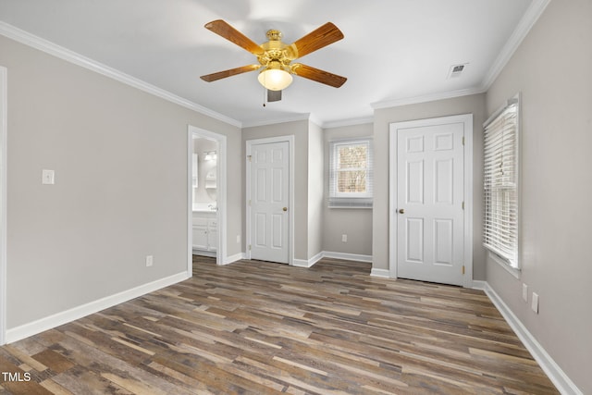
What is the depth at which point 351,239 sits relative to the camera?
481 centimetres

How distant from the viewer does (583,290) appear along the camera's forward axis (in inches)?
55.7

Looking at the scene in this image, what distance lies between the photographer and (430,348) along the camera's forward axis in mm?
2043

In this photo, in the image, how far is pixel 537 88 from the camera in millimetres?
1938

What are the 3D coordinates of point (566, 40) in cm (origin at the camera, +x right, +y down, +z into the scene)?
(162, -94, 159)

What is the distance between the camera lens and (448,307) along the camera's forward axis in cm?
279

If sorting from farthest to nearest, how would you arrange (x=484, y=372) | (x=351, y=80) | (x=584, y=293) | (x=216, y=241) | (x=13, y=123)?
(x=216, y=241)
(x=351, y=80)
(x=13, y=123)
(x=484, y=372)
(x=584, y=293)

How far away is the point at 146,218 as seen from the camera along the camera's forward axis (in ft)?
10.5

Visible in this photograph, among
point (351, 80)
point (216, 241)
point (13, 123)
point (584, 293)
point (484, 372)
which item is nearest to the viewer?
point (584, 293)

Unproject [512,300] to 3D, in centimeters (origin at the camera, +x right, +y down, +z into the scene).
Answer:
(195, 92, 239)

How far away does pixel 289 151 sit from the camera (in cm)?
449

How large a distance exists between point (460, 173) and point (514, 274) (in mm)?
1466

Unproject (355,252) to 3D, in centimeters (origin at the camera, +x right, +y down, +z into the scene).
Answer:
(108, 98, 479)

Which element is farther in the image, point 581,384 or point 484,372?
point 484,372

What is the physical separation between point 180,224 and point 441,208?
351 cm

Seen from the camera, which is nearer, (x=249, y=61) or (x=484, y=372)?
(x=484, y=372)

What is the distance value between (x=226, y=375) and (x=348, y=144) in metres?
3.99

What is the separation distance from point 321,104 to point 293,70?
1.73 m

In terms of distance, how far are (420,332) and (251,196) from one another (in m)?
3.39

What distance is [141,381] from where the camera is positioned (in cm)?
168

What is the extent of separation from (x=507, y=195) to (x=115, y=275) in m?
4.08

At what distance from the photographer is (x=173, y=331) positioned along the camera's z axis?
7.53 feet

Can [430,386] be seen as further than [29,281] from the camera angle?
No
